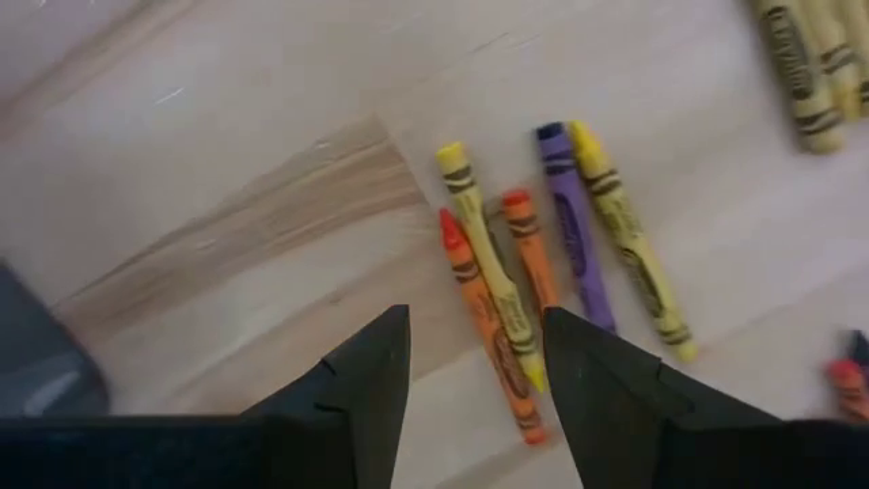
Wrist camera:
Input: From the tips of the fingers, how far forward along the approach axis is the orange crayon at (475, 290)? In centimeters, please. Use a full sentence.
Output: Looking down the gripper's axis, the fingertips are behind the orange crayon at (475, 290) by 3.4 cm.
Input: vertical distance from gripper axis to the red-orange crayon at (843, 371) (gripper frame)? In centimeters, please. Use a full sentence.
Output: In gripper coordinates, the vertical delta from the gripper's pointing axis to the red-orange crayon at (843, 371) is 4.1 cm down.
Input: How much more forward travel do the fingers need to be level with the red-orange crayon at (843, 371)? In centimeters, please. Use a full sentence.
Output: Along the gripper's pointing direction, the red-orange crayon at (843, 371) lies ahead of the fingertips by 3.8 cm.
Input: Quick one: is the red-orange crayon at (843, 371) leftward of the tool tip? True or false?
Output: False
